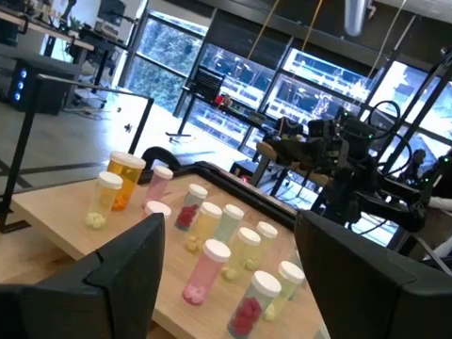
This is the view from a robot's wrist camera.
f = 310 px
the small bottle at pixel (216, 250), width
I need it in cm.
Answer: 2.1 cm
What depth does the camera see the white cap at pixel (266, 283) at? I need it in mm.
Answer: 271 mm
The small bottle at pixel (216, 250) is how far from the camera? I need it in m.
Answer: 0.282 m
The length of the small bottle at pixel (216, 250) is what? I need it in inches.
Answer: 2.6 in
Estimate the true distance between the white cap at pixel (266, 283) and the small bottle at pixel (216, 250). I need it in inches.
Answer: 2.1 in
